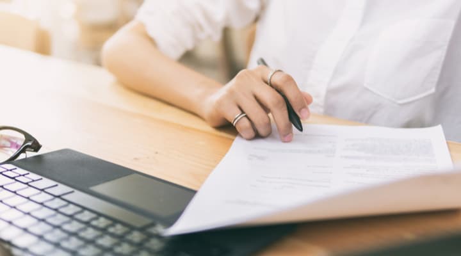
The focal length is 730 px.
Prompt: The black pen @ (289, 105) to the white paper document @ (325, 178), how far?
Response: around 14.9cm

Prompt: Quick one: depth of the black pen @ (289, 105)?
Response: around 85.4cm

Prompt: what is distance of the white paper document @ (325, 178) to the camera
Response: around 72.8cm

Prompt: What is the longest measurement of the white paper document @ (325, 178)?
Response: around 28.6cm

